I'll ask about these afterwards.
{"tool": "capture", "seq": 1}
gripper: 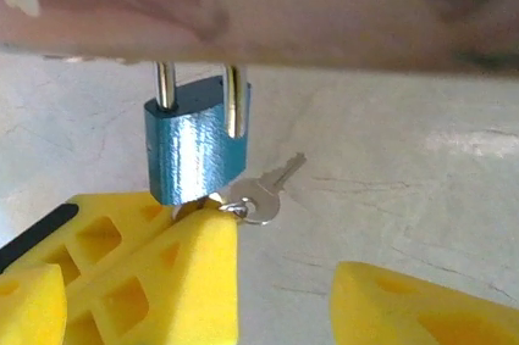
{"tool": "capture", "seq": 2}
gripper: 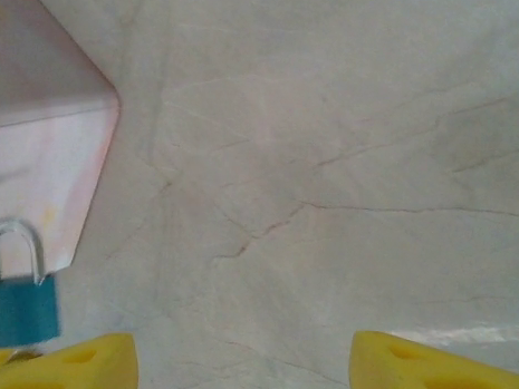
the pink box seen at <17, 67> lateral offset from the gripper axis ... left by 10.8 centimetres
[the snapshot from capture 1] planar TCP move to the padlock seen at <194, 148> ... left by 0.0 centimetres, then up by 2.0 centimetres
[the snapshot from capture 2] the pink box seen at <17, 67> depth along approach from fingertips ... 14.9 centimetres
